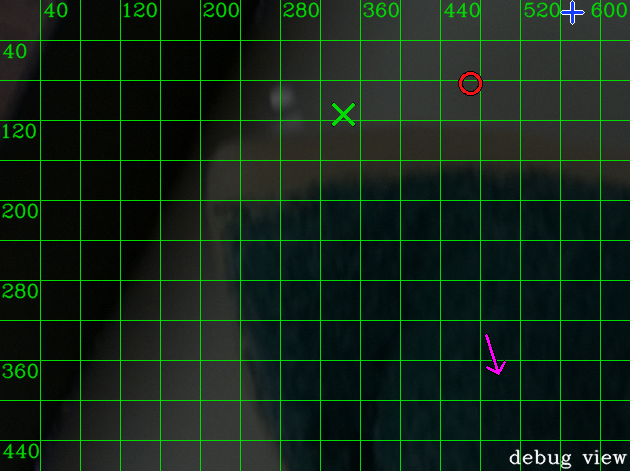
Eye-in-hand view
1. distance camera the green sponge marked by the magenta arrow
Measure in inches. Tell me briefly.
Looks like 3.4 inches.
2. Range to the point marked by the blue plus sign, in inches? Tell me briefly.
Somewhere near 5.3 inches.
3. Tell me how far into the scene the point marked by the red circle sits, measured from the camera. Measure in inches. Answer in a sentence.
Its depth is about 5.5 inches.
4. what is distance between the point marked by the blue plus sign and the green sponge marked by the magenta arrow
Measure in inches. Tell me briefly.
Looks like 2.8 inches.
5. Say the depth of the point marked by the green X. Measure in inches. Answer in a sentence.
I'd estimate 5.7 inches.
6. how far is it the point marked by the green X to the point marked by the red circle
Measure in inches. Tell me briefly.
Around 0.8 inches, point to point.
